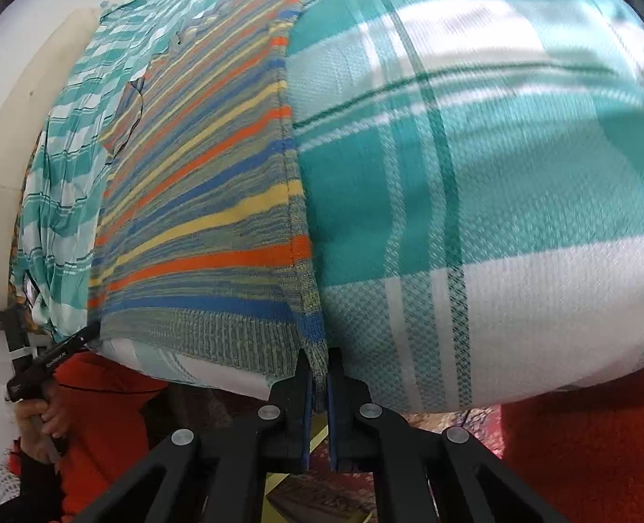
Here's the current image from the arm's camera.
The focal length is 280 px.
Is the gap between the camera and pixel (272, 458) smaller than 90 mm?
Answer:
yes
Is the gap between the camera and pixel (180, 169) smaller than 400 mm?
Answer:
yes
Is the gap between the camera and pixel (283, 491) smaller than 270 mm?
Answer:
no
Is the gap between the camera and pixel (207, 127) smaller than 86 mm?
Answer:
no
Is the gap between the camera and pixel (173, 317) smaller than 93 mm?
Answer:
no
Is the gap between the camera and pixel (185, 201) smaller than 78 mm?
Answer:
no
